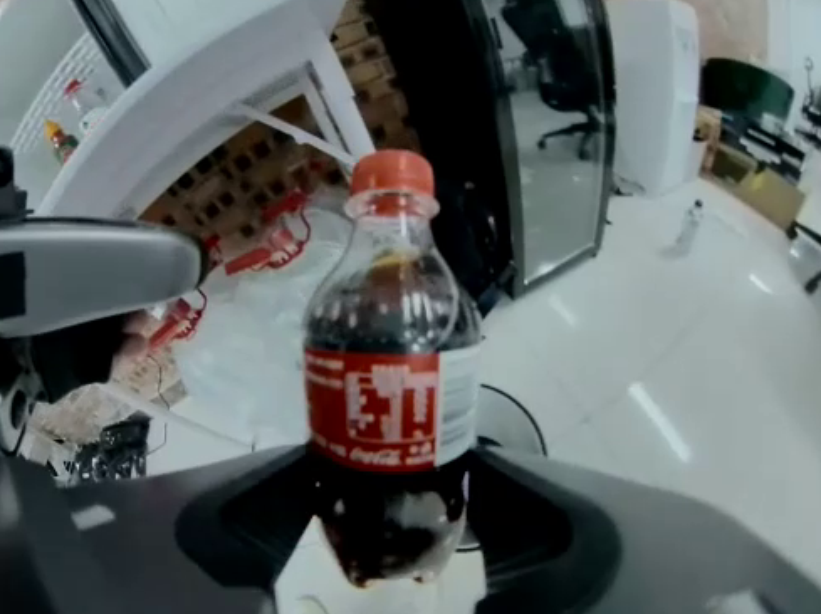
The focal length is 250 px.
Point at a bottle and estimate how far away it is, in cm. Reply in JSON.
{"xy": [392, 326], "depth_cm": 7.4}
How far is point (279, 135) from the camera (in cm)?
59.0
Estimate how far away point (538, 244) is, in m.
0.587
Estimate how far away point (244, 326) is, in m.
0.459
